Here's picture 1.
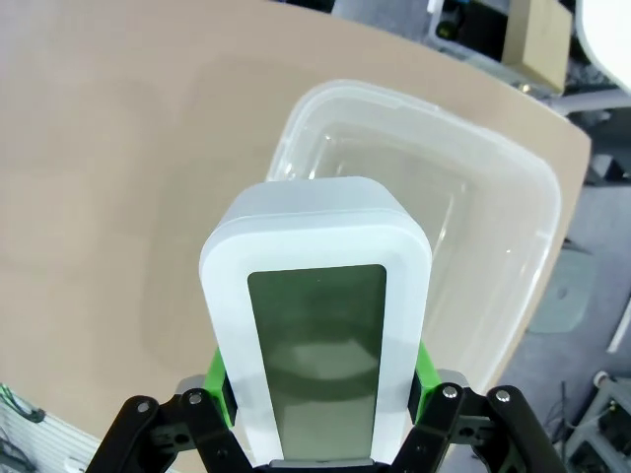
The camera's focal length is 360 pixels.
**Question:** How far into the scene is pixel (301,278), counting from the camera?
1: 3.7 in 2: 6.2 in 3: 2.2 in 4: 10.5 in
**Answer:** 1: 3.7 in

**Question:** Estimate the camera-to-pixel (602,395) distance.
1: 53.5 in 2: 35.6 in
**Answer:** 1: 53.5 in

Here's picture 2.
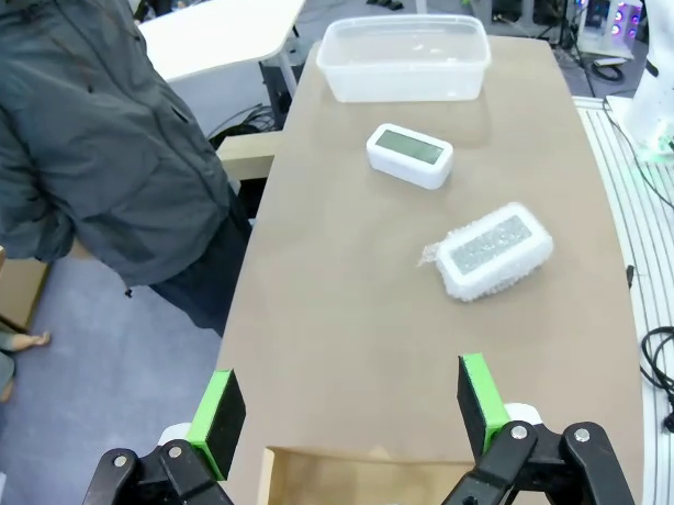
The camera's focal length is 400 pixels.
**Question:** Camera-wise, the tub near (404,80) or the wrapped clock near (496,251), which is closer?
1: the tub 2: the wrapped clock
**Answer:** 2: the wrapped clock

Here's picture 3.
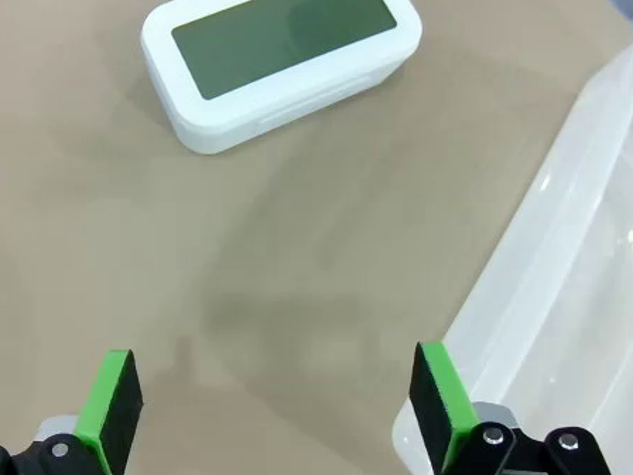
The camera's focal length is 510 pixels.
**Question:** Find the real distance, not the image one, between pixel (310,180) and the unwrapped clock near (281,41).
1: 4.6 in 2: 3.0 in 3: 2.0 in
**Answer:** 2: 3.0 in

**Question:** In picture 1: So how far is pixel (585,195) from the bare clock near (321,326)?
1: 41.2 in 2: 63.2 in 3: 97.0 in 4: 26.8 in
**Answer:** 2: 63.2 in

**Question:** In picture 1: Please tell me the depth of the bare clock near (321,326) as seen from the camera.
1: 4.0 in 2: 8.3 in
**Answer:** 1: 4.0 in

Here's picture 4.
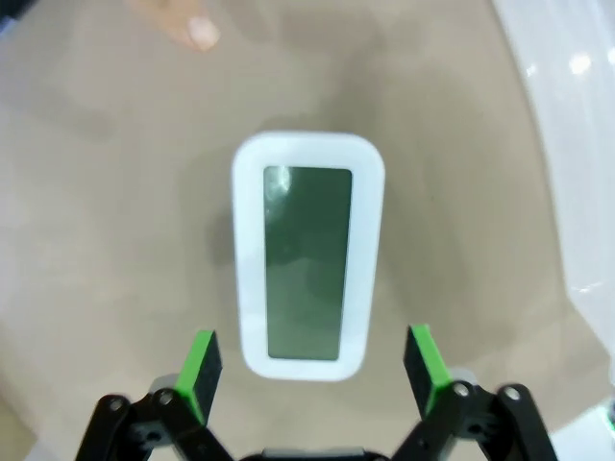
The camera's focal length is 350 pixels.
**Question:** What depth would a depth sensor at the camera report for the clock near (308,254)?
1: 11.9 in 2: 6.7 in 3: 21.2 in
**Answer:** 2: 6.7 in

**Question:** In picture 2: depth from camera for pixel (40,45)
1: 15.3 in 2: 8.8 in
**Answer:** 1: 15.3 in

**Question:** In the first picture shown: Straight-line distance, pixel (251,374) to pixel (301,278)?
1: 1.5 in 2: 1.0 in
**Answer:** 1: 1.5 in

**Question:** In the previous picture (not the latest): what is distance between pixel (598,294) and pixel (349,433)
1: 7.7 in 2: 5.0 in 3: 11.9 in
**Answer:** 1: 7.7 in

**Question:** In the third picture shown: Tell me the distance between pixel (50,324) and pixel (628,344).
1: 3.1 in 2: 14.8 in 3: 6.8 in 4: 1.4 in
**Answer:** 2: 14.8 in

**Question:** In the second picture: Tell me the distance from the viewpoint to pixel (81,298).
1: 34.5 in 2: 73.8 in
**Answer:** 2: 73.8 in

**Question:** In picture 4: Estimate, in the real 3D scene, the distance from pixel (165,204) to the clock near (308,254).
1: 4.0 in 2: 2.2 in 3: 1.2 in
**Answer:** 1: 4.0 in

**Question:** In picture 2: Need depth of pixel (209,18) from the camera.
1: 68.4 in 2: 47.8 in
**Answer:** 2: 47.8 in

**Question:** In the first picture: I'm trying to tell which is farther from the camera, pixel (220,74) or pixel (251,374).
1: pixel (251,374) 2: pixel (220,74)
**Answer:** 2: pixel (220,74)

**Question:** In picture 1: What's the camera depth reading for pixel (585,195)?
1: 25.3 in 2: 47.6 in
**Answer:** 2: 47.6 in

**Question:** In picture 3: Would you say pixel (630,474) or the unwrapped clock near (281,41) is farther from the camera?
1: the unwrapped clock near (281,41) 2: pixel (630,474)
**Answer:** 2: pixel (630,474)

